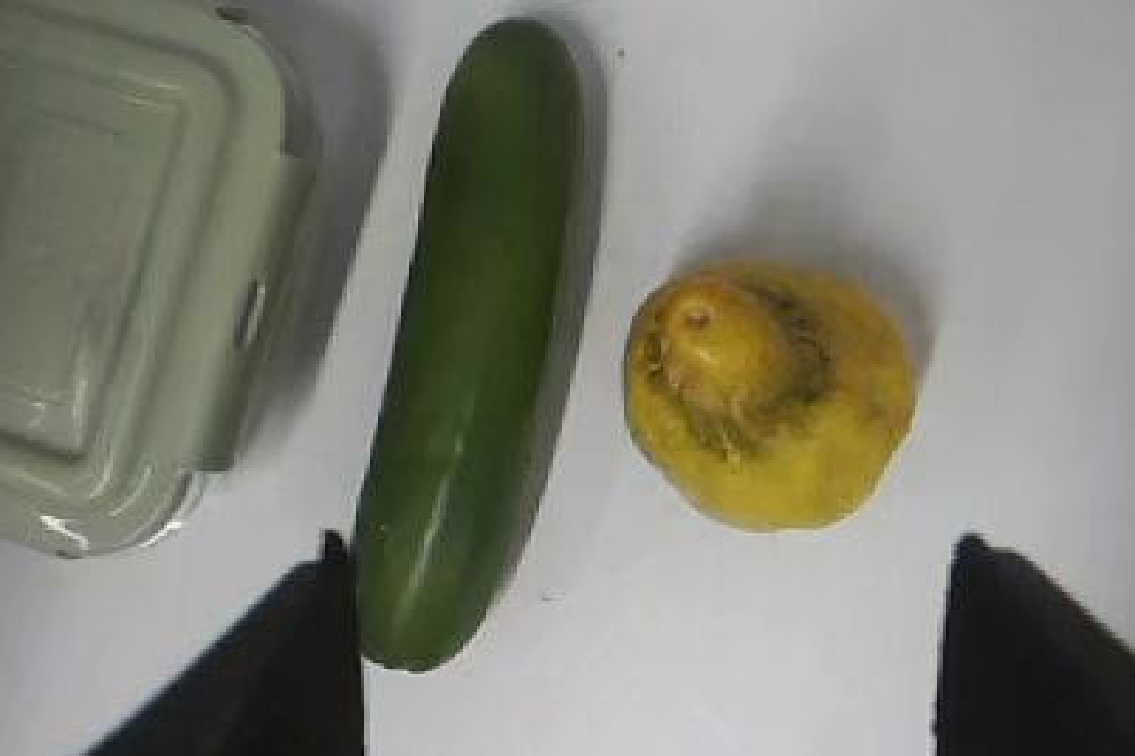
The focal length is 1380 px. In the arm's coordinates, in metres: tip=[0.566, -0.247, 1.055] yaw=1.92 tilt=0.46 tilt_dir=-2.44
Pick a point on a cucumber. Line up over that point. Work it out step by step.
Cucumber: at (450, 475)
Going straight down, the gripper lands at: (779, 467)
Gap right in the image ≈ -0.087 m
Gap up in the image ≈ -0.005 m
Image right, in the arm's axes = (cos(yaw), sin(yaw)) = (cos(1.92), sin(1.92)) = (-0.342, 0.940)
Image up, in the arm's axes = (-sin(yaw), cos(yaw)) = (-0.940, -0.342)
Move = gap right × image right + gap up × image up = -0.087 × (-0.342, 0.940) + (-0.005) × (-0.940, -0.342) = (0.034, -0.080) m
Goal = tip + move = (0.566, -0.247) + (0.034, -0.080) = (0.600, -0.327) m
Distance to move = √(0.034² + (-0.080)²) = 0.087 m
Lined up before the move (within 0.02 m)? 0.087 ≥ 0.02, so no
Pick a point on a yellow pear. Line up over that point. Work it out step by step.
Yellow pear: at (763, 370)
Going straight down, the gripper lands at: (779, 467)
Gap right in the image ≈ -0.002 m
Gap up in the image ≈ 0.023 m
Image right, in the arm's axes = (cos(yaw), sin(yaw)) = (cos(1.92), sin(1.92)) = (-0.342, 0.940)
Image up, in the arm's axes = (-sin(yaw), cos(yaw)) = (-0.940, -0.342)
Move = gap right × image right + gap up × image up = -0.002 × (-0.342, 0.940) + 0.023 × (-0.940, -0.342) = (-0.021, -0.010) m
Goal = tip + move = (0.566, -0.247) + (-0.021, -0.010) = (0.545, -0.257) m
Distance to move = √((-0.021)² + (-0.010)²) = 0.023 m
Lined up before the move (within 0.02 m)? 0.023 ≥ 0.02, so no
